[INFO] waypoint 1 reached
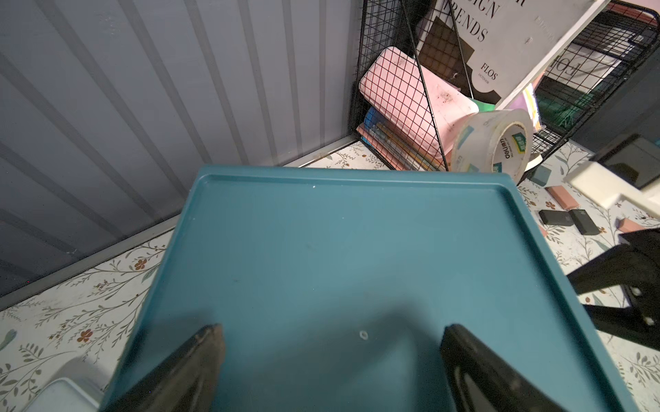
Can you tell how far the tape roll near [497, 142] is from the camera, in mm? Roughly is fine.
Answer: around 291 millimeters
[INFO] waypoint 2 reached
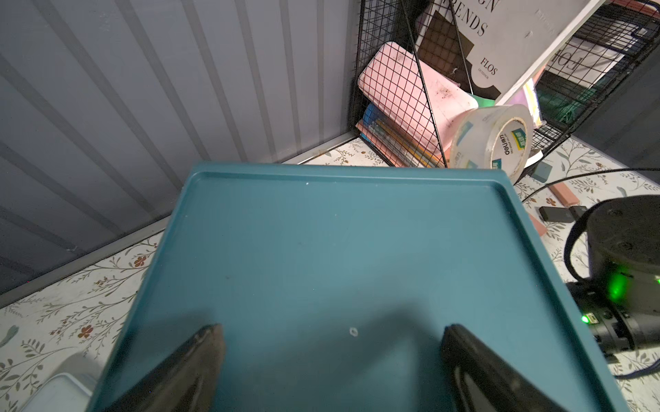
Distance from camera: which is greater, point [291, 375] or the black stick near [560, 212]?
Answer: the black stick near [560, 212]
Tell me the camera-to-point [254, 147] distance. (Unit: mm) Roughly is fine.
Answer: around 431 millimeters
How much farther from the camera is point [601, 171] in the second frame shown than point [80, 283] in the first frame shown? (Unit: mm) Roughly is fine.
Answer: 137 millimeters
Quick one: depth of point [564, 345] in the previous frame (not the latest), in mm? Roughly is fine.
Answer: around 100 millimeters
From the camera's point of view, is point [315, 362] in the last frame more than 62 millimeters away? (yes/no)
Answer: yes
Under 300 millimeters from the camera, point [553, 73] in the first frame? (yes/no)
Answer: no
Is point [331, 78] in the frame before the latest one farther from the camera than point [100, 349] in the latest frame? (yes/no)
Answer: yes
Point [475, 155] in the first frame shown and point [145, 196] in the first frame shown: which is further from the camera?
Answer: point [145, 196] in the first frame shown
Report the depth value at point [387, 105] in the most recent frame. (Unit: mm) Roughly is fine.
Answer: around 402 millimeters
